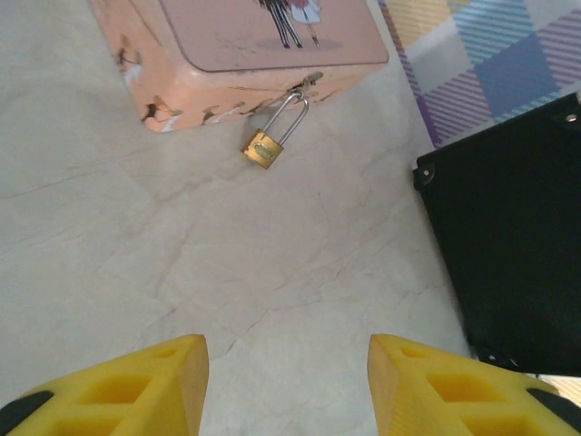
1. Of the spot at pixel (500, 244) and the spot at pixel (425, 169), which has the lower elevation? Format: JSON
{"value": "spot at pixel (425, 169)"}
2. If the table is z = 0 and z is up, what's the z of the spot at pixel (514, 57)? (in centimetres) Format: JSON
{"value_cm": 12.7}
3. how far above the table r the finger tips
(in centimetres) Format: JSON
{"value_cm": 17.7}
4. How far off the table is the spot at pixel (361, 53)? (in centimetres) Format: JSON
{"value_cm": 8.6}
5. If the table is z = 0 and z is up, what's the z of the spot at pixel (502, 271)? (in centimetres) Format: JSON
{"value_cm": 7.8}
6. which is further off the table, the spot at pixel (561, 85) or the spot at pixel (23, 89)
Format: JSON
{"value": "spot at pixel (561, 85)"}
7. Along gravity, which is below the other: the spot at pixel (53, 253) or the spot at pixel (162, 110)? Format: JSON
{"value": "spot at pixel (53, 253)"}
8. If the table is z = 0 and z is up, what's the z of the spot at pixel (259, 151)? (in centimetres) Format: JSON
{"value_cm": 1.7}
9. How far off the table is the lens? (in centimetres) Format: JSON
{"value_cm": 25.6}
